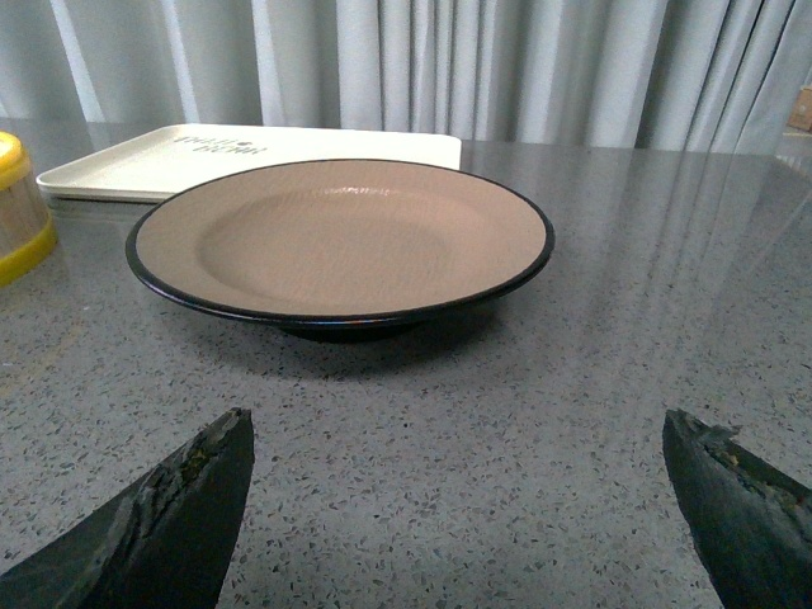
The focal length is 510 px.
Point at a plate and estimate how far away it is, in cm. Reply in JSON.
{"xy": [340, 242], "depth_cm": 32.0}
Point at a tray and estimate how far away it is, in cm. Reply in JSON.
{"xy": [242, 155], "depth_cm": 58.4}
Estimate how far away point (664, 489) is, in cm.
18.1
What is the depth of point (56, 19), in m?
0.69
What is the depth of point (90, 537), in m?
0.07
